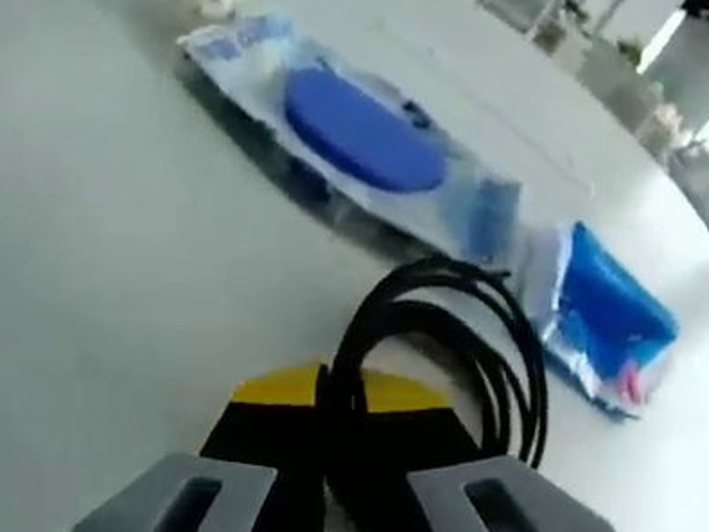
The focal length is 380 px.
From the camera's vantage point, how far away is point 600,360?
197mm

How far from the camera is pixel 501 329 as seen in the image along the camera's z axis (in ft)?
0.606

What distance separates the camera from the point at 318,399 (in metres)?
0.091

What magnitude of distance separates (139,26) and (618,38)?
5.548m

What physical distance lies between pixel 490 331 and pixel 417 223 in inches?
2.58

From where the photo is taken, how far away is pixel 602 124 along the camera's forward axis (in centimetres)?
57.6

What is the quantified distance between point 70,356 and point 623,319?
27.8 cm

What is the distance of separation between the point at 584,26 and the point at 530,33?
329.4cm

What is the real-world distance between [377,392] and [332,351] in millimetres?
50

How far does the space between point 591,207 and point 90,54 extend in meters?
0.433

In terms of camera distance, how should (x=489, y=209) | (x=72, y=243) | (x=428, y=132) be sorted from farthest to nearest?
1. (x=428, y=132)
2. (x=489, y=209)
3. (x=72, y=243)

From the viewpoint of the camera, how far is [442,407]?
8.6cm

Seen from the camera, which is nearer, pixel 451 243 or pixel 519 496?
pixel 519 496

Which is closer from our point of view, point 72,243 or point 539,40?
point 72,243

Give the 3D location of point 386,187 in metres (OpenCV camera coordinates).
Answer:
(0.017, -0.039, 0.190)

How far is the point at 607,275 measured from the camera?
0.622ft

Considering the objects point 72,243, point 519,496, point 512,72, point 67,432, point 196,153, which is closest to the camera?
point 519,496

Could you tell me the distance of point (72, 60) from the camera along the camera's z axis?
14.9cm

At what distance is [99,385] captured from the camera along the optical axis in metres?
0.097

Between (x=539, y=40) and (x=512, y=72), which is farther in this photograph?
(x=539, y=40)

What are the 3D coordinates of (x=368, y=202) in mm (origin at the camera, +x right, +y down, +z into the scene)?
(7, -29, 173)

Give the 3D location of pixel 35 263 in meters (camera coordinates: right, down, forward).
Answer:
(-0.114, 0.005, 0.102)

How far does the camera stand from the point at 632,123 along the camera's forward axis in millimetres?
1281
